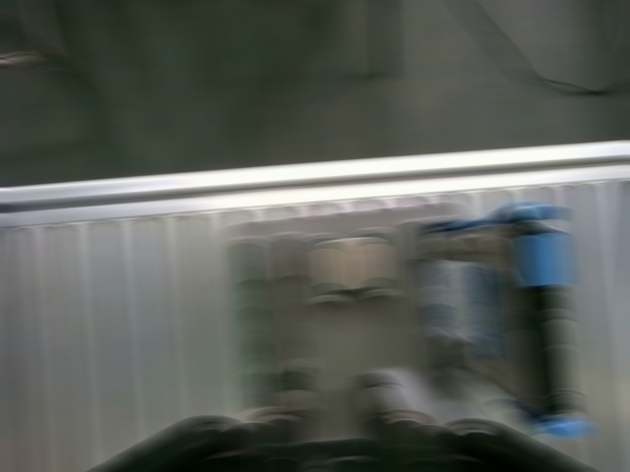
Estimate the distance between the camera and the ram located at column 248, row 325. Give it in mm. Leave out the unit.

314

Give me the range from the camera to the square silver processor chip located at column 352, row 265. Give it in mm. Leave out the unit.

329

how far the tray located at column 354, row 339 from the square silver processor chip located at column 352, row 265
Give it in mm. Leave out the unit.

68

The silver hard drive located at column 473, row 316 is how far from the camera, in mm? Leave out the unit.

249

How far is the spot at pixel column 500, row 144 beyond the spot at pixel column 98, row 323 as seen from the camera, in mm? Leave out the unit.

894

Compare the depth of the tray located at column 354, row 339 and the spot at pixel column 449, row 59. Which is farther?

spot at pixel column 449, row 59

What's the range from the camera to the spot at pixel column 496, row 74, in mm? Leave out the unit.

1247

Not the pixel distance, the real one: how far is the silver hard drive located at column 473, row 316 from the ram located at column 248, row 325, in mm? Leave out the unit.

170

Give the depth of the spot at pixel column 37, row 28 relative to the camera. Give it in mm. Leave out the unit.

1090

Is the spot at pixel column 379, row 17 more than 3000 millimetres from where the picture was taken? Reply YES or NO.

NO

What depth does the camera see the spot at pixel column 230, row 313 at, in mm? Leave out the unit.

344

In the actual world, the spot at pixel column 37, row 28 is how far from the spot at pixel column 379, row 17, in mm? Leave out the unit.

1012

